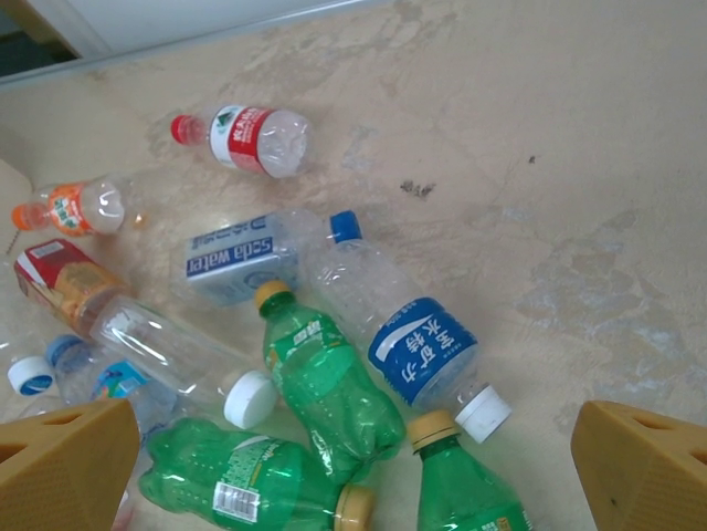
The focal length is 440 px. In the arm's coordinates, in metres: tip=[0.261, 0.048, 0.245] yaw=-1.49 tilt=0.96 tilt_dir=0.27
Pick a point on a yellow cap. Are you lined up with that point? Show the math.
Yellow cap: pixel (433, 426)
Spot straight below the gripper: (440, 461)
Gap right in the picture: about -0.002 m
Gap up in the picture: about 0.019 m
Picture right, in the arm's axes = (cos(yaw), sin(yaw)) = (cos(-1.49), sin(-1.49)) = (0.081, -0.997)
Picture up, in the arm's axes = (-sin(yaw), cos(yaw)) = (0.997, 0.081)
Move = gap right * picture right + gap up * picture up = -0.002 * (0.081, -0.997) + 0.019 * (0.997, 0.081) = (0.019, 0.004) m
New position = tip + move = (0.261, 0.048) + (0.019, 0.004) = (0.280, 0.052) m
Distance to move = sqrt(0.019^2 + 0.004^2) = 0.019 m
Lined up (within 0.02 m)? 0.019 < 0.02, so yes
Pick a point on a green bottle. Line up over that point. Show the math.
Green bottle: pixel (351, 420)
Spot straight below the gripper: (440, 461)
Gap right in the picture: about -0.052 m
Gap up in the picture: about 0.023 m
Picture right, in the arm's axes = (cos(yaw), sin(yaw)) = (cos(-1.49), sin(-1.49)) = (0.081, -0.997)
Picture up, in the arm's axes = (-sin(yaw), cos(yaw)) = (0.997, 0.081)
Move = gap right * picture right + gap up * picture up = -0.052 * (0.081, -0.997) + 0.023 * (0.997, 0.081) = (0.019, 0.054) m
New position = tip + move = (0.261, 0.048) + (0.019, 0.054) = (0.280, 0.102) m
Distance to move = sqrt(0.019^2 + 0.054^2) = 0.057 m
Lined up already (within 0.02 m)? 0.057 >= 0.02, so no
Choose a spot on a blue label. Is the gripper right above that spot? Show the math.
Blue label: pixel (421, 337)
Spot straight below the gripper: (440, 461)
Gap right in the picture: about -0.004 m
Gap up in the picture: about 0.070 m
Picture right, in the arm's axes = (cos(yaw), sin(yaw)) = (cos(-1.49), sin(-1.49)) = (0.081, -0.997)
Picture up, in the arm's axes = (-sin(yaw), cos(yaw)) = (0.997, 0.081)
Move = gap right * picture right + gap up * picture up = -0.004 * (0.081, -0.997) + 0.070 * (0.997, 0.081) = (0.069, 0.010) m
New position = tip + move = (0.261, 0.048) + (0.069, 0.010) = (0.330, 0.058) m
Distance to move = sqrt(0.069^2 + 0.010^2) = 0.070 m
Lined up (within 0.02 m)? 0.070 >= 0.02, so no
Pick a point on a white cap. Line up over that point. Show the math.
White cap: pixel (484, 414)
Spot straight below the gripper: (440, 461)
Gap right in the picture: about 0.028 m
Gap up in the picture: about 0.026 m
Picture right, in the arm's axes = (cos(yaw), sin(yaw)) = (cos(-1.49), sin(-1.49)) = (0.081, -0.997)
Picture up, in the arm's axes = (-sin(yaw), cos(yaw)) = (0.997, 0.081)
Move = gap right * picture right + gap up * picture up = 0.028 * (0.081, -0.997) + 0.026 * (0.997, 0.081) = (0.028, -0.026) m
New position = tip + move = (0.261, 0.048) + (0.028, -0.026) = (0.289, 0.022) m
Distance to move = sqrt(0.028^2 + (-0.026)^2) = 0.038 m
Lined up already (within 0.02 m)? 0.038 >= 0.02, so no
